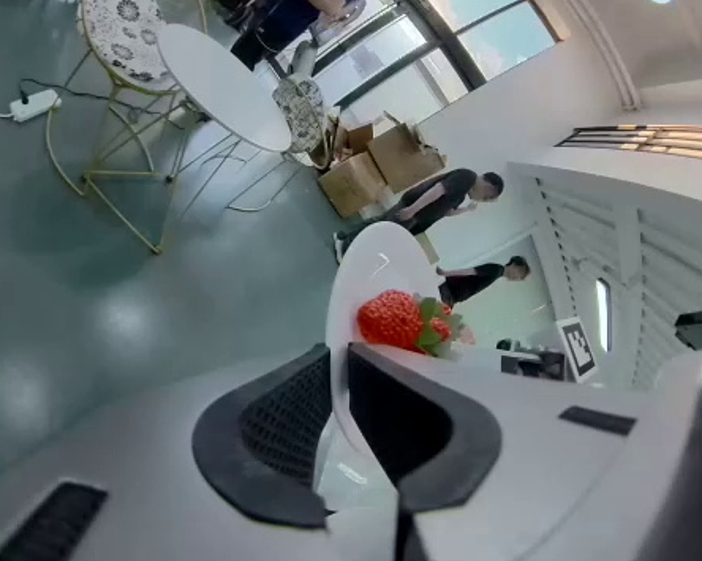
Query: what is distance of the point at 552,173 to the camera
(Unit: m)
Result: I'd say 2.17 m.
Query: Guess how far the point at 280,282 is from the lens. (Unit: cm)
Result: 143 cm or so.
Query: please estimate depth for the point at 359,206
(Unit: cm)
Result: About 268 cm.
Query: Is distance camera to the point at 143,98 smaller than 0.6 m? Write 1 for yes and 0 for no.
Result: 0
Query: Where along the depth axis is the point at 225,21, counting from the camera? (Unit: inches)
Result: About 80 in.
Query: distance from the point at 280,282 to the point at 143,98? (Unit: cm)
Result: Best guess: 137 cm.
